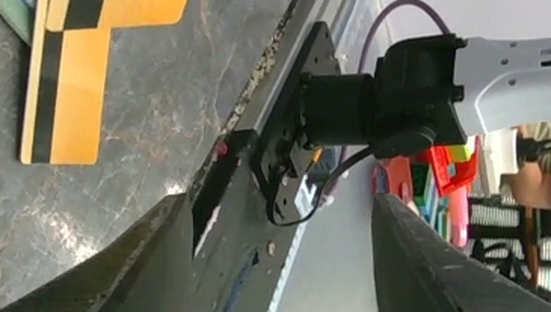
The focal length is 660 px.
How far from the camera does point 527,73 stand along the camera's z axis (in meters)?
0.462

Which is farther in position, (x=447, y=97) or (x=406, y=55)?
(x=406, y=55)

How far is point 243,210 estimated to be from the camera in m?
0.492

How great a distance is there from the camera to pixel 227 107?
0.473 metres

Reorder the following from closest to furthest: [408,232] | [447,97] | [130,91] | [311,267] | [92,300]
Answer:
[92,300]
[408,232]
[130,91]
[447,97]
[311,267]

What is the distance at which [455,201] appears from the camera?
1045 millimetres

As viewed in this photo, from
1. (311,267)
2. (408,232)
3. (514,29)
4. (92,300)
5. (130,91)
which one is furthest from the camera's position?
(514,29)

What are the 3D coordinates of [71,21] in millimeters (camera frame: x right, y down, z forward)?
(-67, -44, 215)

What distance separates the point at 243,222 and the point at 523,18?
505mm

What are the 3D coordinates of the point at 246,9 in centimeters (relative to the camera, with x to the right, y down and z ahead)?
(-2.2, -11.3, 50.1)

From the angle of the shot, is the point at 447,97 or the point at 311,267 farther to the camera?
the point at 311,267

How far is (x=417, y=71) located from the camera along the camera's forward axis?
0.504 m

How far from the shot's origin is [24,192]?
30.2cm

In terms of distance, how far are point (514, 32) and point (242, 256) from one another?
0.522m

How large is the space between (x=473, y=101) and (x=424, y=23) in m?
0.399

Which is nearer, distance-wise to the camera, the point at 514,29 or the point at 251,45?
the point at 251,45

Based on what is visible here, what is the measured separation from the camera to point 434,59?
504 millimetres

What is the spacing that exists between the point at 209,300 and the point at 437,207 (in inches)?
23.29

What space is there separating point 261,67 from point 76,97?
220mm

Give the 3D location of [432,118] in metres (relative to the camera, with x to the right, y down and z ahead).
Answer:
(0.121, -0.029, 0.500)

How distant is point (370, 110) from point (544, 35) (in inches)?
15.43

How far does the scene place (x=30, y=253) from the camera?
30.5cm

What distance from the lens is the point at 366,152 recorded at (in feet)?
1.875
